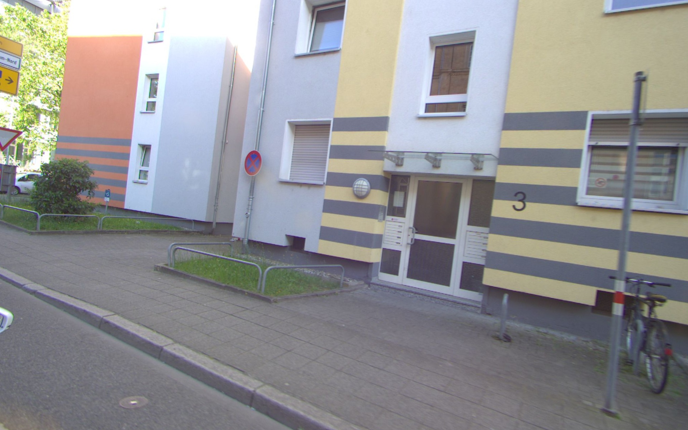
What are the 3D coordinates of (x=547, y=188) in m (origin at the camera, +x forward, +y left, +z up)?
(5.53, -3.17, 0.39)

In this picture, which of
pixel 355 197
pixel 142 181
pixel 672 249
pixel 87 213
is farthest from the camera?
pixel 142 181

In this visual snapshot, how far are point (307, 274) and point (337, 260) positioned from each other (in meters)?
0.74

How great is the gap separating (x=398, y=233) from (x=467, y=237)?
1.36m

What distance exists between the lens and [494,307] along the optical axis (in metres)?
5.92

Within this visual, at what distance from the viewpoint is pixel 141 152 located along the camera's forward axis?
14936 millimetres

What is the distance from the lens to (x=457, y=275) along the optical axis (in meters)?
6.55

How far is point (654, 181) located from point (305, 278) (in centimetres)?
576

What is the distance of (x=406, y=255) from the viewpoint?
7.04 m

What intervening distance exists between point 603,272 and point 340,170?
4.78 metres

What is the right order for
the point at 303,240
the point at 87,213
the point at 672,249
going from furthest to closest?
the point at 87,213, the point at 303,240, the point at 672,249

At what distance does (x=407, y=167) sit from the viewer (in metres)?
6.73

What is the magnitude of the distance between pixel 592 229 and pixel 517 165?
1403mm

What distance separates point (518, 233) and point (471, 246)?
37.9 inches

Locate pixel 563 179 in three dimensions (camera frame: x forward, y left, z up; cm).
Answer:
(543, -336, 53)

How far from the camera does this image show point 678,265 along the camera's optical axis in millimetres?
4731

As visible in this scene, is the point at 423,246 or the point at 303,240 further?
the point at 303,240

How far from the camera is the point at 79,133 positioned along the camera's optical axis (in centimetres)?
1642

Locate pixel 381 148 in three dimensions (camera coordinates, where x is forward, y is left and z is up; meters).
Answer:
(6.96, -0.73, 1.25)

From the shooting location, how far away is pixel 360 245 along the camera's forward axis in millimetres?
7026

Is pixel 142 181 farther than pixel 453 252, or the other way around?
pixel 142 181

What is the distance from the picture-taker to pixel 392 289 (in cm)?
678

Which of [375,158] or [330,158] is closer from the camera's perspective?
[375,158]
